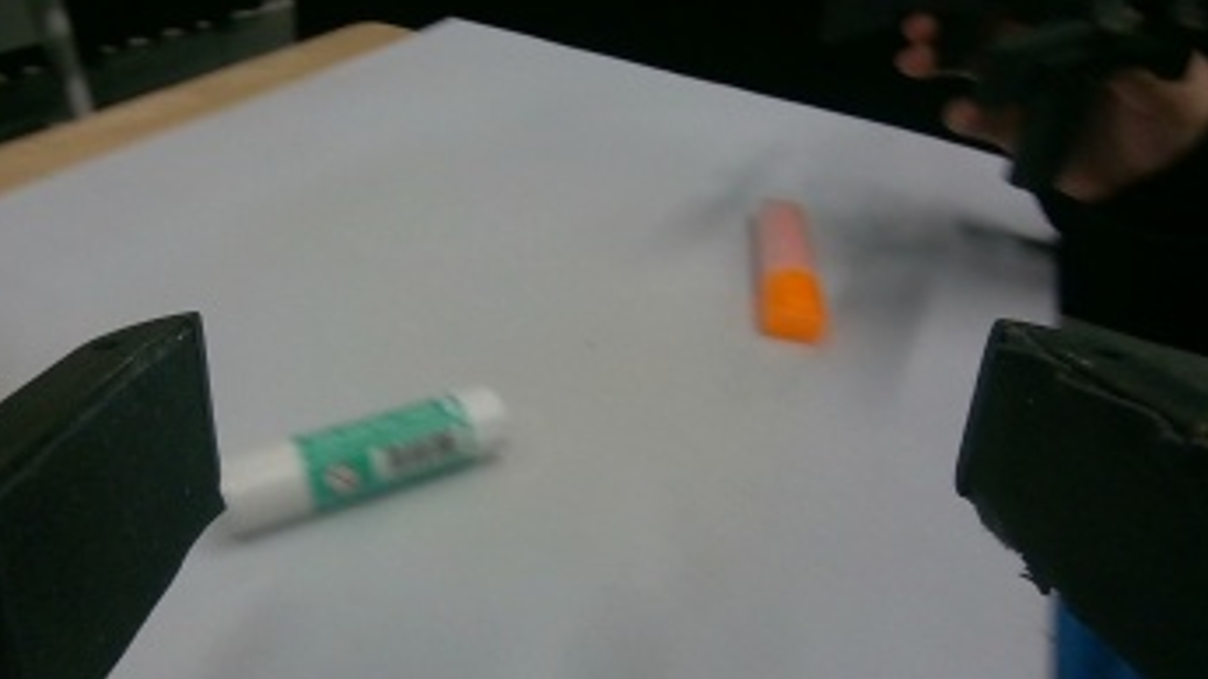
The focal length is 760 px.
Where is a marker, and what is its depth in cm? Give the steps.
Pixel: (786, 271)
Opposite edges: (754, 271), (817, 271)
Apparent span = 817 − 754 = 63 px
Real span ≈ 2.9 cm
Depth = focal length × real span ÷ apparent span = 760 × 2.9 ÷ 63 = 35.0 cm
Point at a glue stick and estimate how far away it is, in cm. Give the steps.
Pixel: (362, 456)
Opposite edges: (351, 421), (375, 494)
Apparent span = √((375 − 351)² + (494 − 421)²) = 77 px
Real span ≈ 2.5 cm
Depth = focal length × real span ÷ apparent span = 760 × 2.5 ÷ 77 = 24.7 cm
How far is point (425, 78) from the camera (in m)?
0.582
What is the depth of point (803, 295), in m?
0.349
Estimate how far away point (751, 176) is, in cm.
48.4
